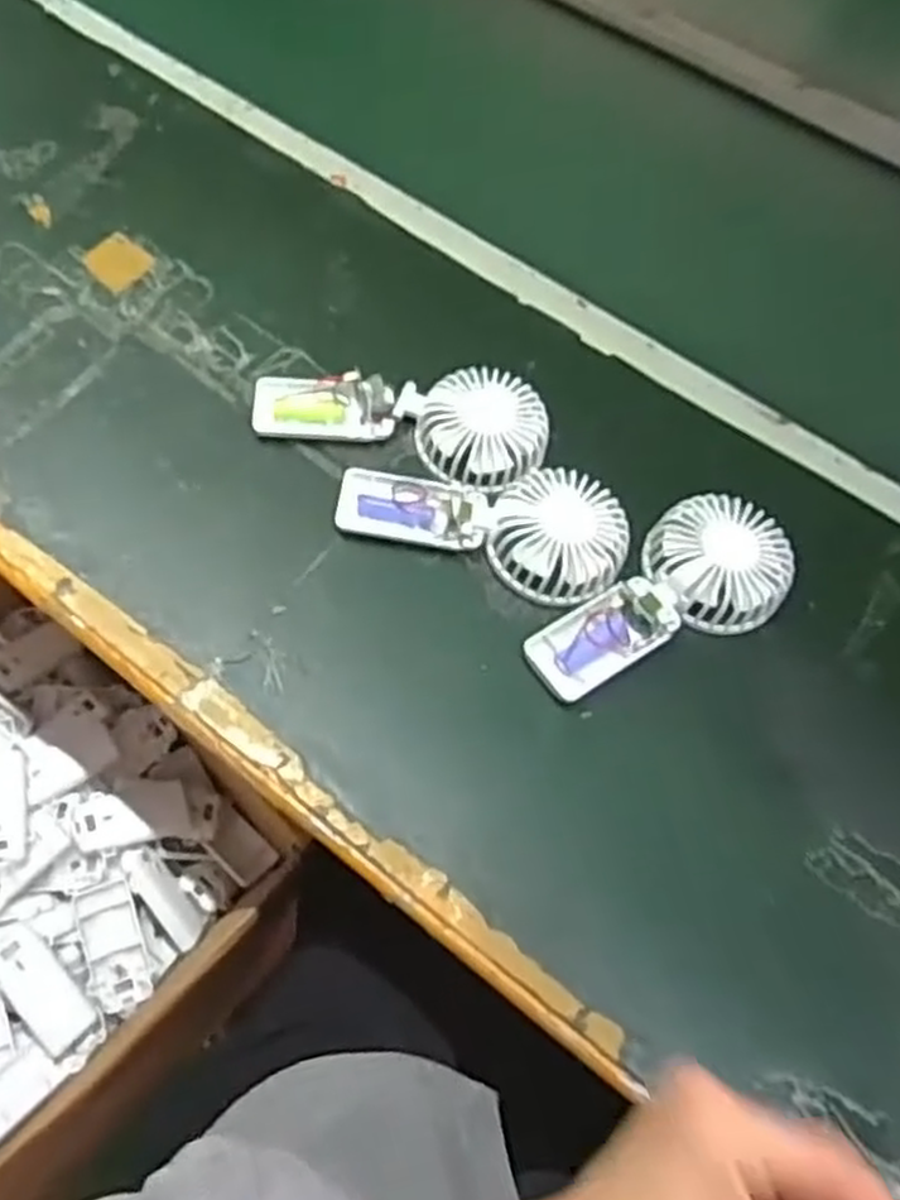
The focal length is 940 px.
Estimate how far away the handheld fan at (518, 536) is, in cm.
60.1
